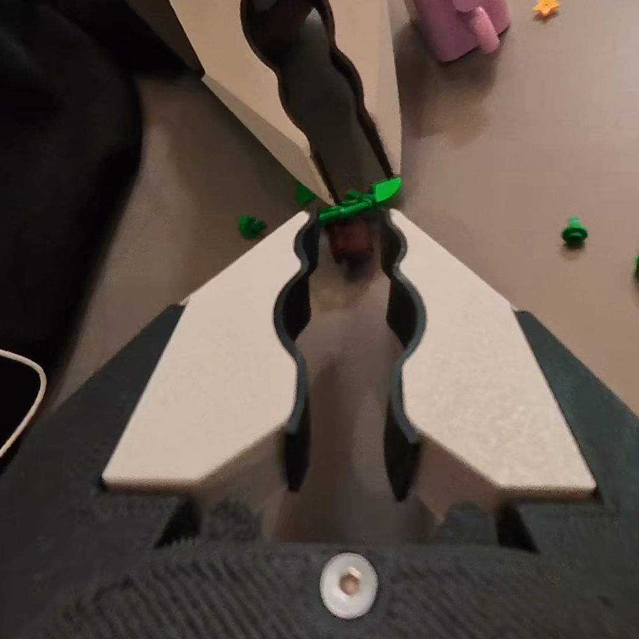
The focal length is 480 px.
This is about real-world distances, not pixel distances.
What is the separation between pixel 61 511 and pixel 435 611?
4.7 centimetres

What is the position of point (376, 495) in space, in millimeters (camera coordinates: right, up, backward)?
(19, -53, -158)

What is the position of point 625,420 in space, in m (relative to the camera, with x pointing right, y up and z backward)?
(0.047, -0.015, -0.072)

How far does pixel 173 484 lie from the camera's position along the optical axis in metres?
0.068

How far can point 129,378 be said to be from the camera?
8.3cm

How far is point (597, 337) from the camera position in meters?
0.138

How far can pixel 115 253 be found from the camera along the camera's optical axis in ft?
0.860

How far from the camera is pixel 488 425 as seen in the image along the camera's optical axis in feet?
0.238

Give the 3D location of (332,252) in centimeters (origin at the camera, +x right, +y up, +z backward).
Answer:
(0.6, 2.7, -17.9)

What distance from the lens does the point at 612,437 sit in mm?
70

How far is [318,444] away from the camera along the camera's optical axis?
0.173 meters

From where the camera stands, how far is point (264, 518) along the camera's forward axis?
0.175 meters

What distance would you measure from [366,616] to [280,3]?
227 millimetres

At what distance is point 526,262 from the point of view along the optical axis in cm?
15.4

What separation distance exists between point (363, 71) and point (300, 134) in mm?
31
